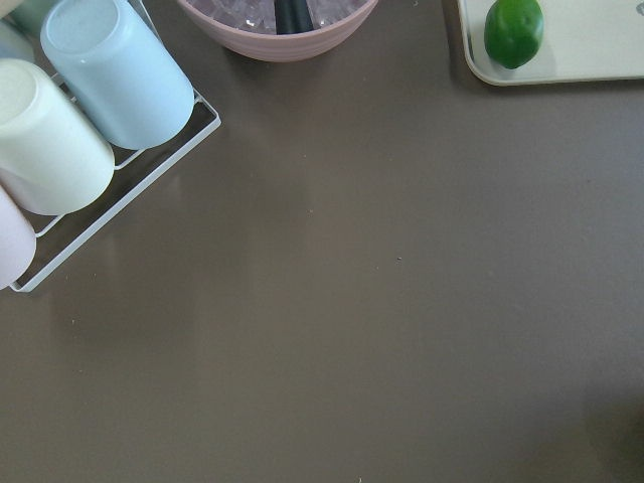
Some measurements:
The depth of point <100, 248> is 16 in.
Between point <85, 127> and point <387, 437>, the more distant from the lens is point <387, 437>.
The distance from point <100, 248> to point <387, 437> is 12 in.
Point <513, 57> appears at a camera distance of 17 in.
The distance from the camera to point <282, 238> comes out to 17 in.
